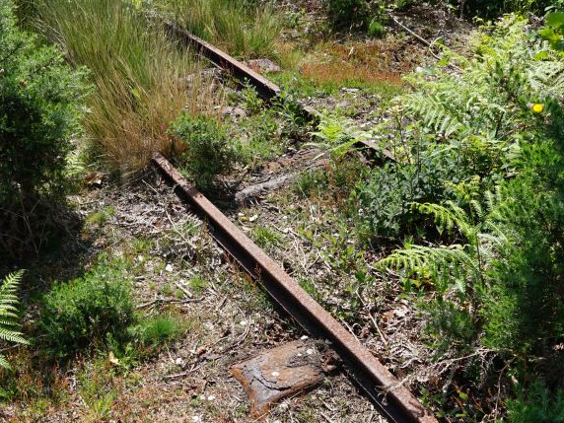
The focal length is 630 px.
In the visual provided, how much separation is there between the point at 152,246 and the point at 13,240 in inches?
38.6

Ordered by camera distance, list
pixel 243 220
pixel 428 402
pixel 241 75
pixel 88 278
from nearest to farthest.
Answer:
pixel 428 402 → pixel 88 278 → pixel 243 220 → pixel 241 75

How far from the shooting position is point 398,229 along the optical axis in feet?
13.5

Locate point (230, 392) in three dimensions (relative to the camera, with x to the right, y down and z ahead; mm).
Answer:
(-291, 1017, 3503)

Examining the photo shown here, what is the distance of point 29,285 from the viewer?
4231 millimetres

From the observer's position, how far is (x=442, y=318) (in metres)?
3.22

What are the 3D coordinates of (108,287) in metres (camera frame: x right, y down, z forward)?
(-1.06, 0.47, 3.83)

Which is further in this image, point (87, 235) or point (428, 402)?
point (87, 235)

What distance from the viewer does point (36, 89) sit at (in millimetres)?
4149

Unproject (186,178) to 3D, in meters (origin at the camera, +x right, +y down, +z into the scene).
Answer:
(-0.77, -0.26, 5.03)

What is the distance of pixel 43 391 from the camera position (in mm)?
3526

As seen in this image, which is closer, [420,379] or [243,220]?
[420,379]

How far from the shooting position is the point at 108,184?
17.2 feet

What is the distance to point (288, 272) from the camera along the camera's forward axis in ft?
13.4

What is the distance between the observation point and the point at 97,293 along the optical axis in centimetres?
376

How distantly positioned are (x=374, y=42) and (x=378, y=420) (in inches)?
196

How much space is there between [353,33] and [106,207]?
13.1 ft

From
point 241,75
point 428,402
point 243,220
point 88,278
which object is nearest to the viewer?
point 428,402

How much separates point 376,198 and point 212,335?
55.7 inches

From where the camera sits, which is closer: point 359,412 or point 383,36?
point 359,412

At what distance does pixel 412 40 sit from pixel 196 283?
4432 millimetres

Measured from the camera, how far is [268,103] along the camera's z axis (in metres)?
5.87

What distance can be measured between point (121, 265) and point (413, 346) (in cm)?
204
